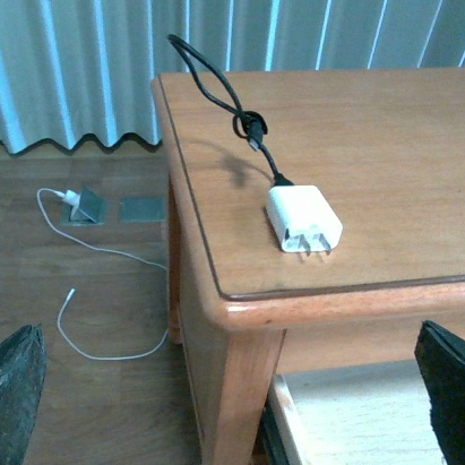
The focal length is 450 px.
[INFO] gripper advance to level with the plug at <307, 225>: 18.4 cm
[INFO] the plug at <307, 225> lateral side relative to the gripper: right
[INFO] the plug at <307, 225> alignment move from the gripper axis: 7.4 cm to the right, then 6.0 cm down
